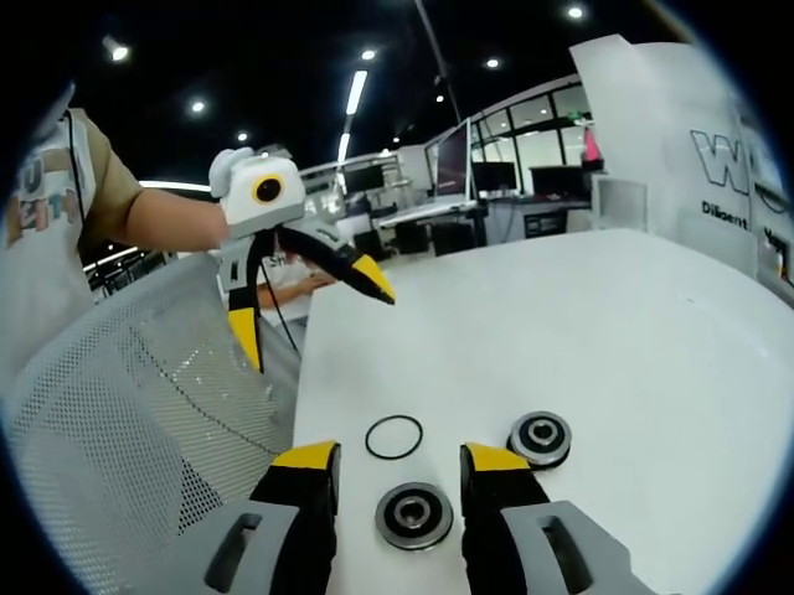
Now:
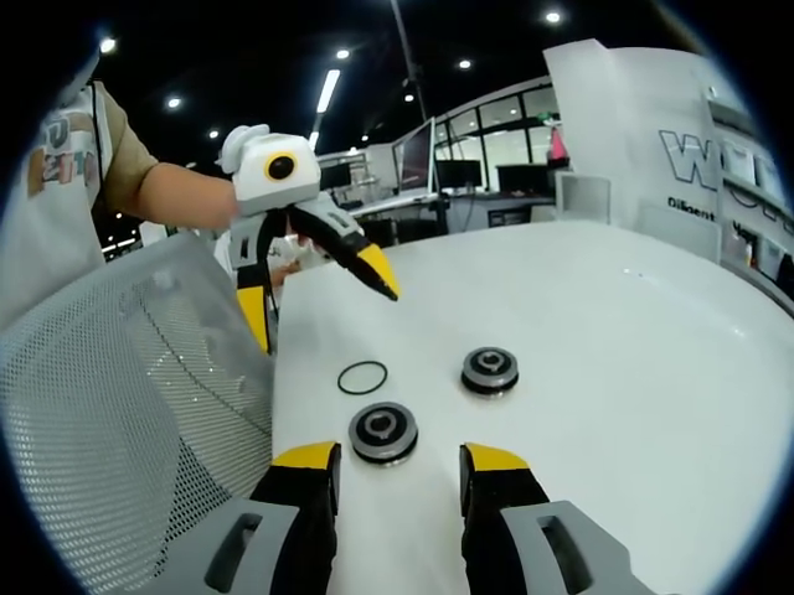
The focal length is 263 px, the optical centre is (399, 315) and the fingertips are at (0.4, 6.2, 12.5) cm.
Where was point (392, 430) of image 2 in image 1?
[425, 520]
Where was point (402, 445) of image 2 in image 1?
[436, 535]
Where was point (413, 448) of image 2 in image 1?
[447, 534]
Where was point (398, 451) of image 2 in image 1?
[431, 542]
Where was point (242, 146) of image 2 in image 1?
[229, 170]
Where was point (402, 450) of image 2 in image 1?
[435, 539]
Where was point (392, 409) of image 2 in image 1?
[425, 493]
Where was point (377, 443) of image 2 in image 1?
[408, 533]
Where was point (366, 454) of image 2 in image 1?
[396, 544]
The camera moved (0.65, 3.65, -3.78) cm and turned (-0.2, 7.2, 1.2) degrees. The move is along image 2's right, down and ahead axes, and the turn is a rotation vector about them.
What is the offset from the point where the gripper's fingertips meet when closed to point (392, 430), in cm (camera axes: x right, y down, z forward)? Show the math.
Match in image 1: (425, 520)
Lens distortion: too large to triangulate
Depth ≈ 14.1 cm
Right of the camera ≈ -0.4 cm
Down from the camera ≈ 6.6 cm
From the fingertips = (right, down, depth) - fingertips = (-0.4, 6.6, 14.1) - (0.4, 6.2, 12.5) = (-0.8, 0.4, 1.6) cm
Is that point where the fingertips would close? no
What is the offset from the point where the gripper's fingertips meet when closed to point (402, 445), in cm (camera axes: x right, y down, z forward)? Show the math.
Match in image 1: (436, 535)
Lens distortion: too large to triangulate
Depth ≈ 13.6 cm
Right of the camera ≈ 0.2 cm
Down from the camera ≈ 7.4 cm
From the fingertips = (right, down, depth) - fingertips = (0.2, 7.4, 13.6) - (0.4, 6.2, 12.5) = (-0.2, 1.2, 1.1) cm
Is that point where the fingertips would close? maybe
